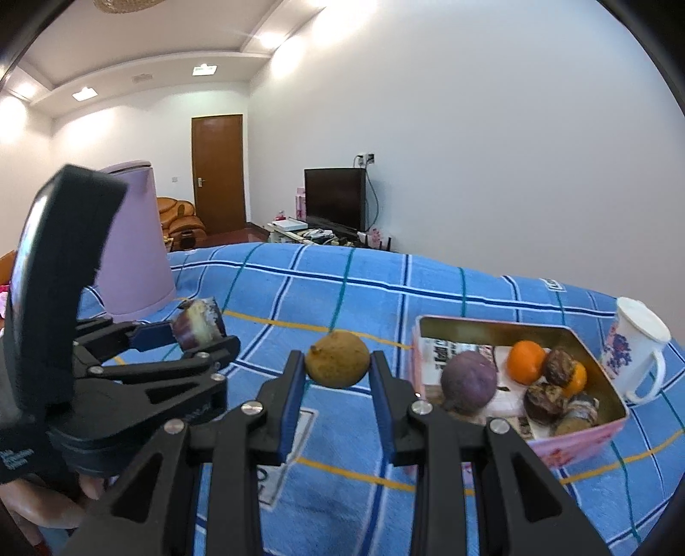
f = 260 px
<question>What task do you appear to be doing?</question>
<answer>Sorting fruit into a box</answer>
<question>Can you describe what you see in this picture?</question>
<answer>A gripper holds a round brown fruit above a table with a blue plaid cloth, with a box of fruit and a white mug to the right and a television and door in the background.</answer>
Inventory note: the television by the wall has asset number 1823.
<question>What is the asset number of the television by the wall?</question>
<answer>The television's asset number is 1823.</answer>
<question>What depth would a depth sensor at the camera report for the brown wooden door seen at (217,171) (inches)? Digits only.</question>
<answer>146.5</answer>
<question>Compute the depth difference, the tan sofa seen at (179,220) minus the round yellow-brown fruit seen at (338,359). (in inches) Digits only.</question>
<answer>116.0</answer>
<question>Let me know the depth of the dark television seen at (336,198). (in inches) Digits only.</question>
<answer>74.2</answer>
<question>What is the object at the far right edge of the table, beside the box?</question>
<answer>A white mug with a floral design</answer>
